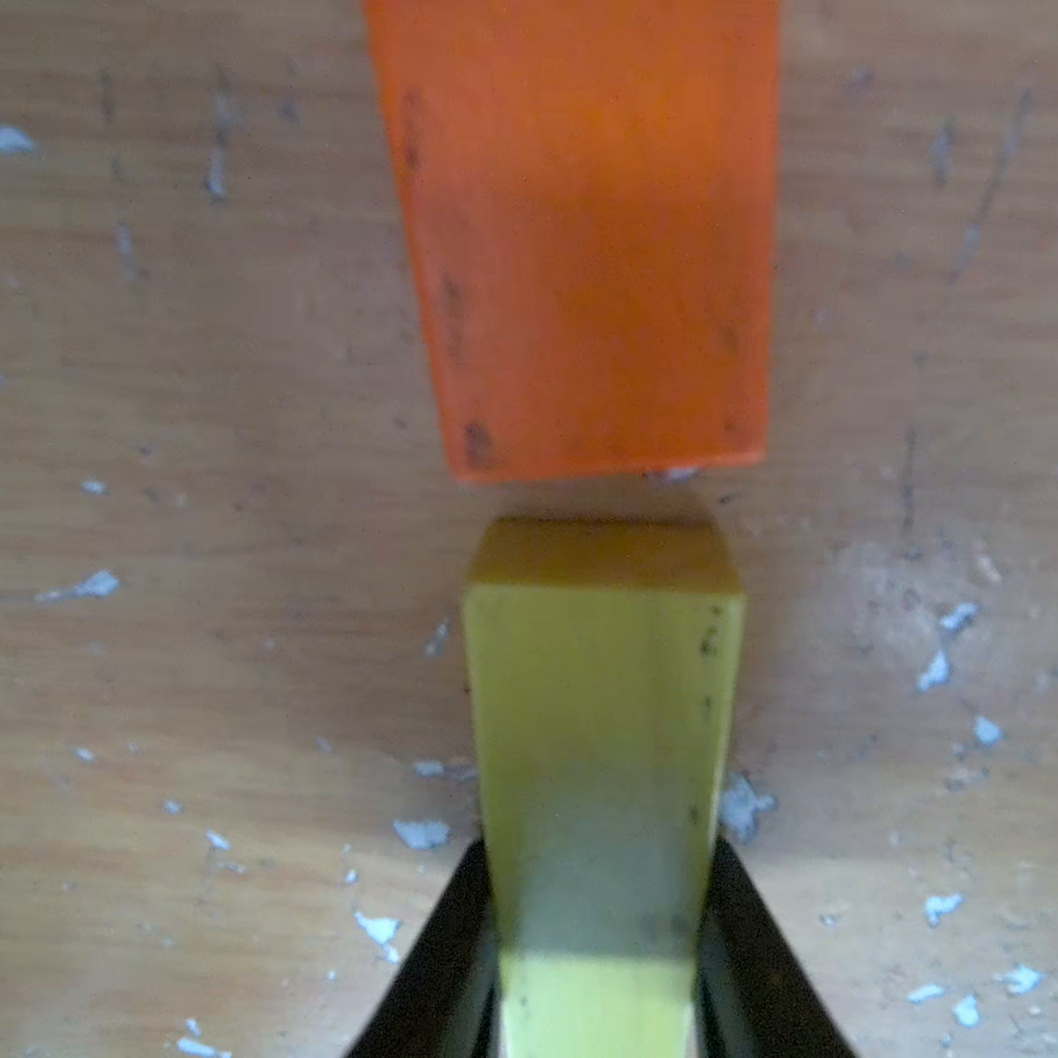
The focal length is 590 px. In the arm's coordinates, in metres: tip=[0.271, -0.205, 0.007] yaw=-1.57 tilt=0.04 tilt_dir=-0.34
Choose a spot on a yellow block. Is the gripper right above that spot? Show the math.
Yellow block: at (583, 920)
Spot straight below the gripper: (589, 871)
Gap right in the image ≈ -0.001 m
Gap up in the image ≈ 0.011 m (as if seen from straight overhead; perspective puts the point's pixel below the landing spot)
Image right, in the arm's axes = (cos(yaw), sin(yaw)) = (cos(-1.57), sin(-1.57)) = (0.001, -1.000)
Image up, in the arm's axes = (-sin(yaw), cos(yaw)) = (1.000, 0.001)
Move = gap right * image right + gap up * image up = -0.001 * (0.001, -1.000) + 0.011 * (1.000, 0.001) = (0.011, 0.001) m
New position = tip + move = (0.271, -0.205) + (0.011, 0.001) = (0.282, -0.204) m
Distance to move = sqrt(0.011^2 + 0.001^2) = 0.011 m
Lined up (within 0.02 m)? 0.011 < 0.02, so yes
